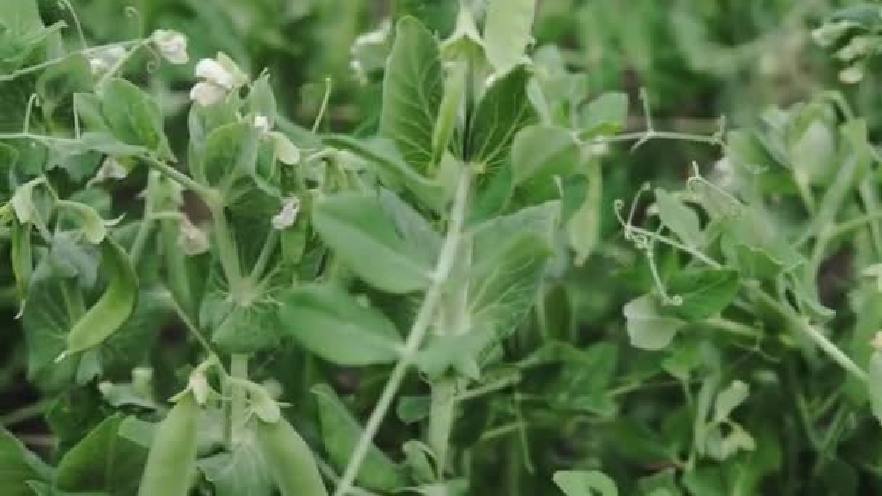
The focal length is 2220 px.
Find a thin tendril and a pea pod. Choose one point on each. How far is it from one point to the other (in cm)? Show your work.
Thin tendril: pixel (324, 105), depth: about 93.7 cm
Pea pod: pixel (108, 302), depth: about 90.9 cm
Offset across the image: about 12.0 cm
Depth offset = 93.7 - 90.9 = 2.8 cm
Straight-line distance = sqrt(offset across the image^2 + depth offset^2) = sqrt(12.0^2 + 2.8^2) = 12.3 cm
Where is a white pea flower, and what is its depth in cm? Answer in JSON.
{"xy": [216, 79], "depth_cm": 91.0}
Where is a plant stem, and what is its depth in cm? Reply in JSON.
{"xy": [814, 335], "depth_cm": 96.0}
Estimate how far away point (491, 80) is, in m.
0.872
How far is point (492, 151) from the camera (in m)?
0.871
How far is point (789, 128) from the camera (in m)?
1.073
